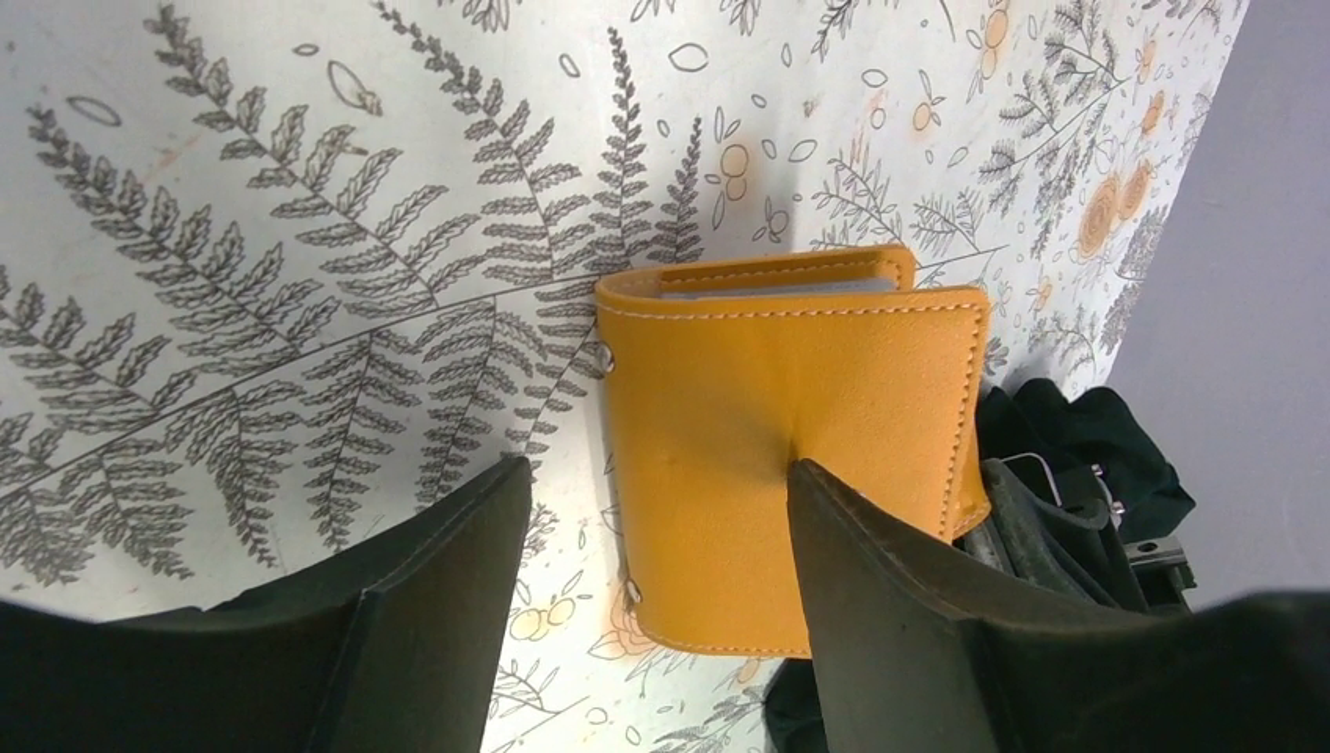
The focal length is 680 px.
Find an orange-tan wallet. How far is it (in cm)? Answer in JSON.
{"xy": [764, 377], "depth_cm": 14.0}
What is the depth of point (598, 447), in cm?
16.5
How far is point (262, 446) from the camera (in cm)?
11.4
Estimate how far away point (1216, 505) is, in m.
0.444
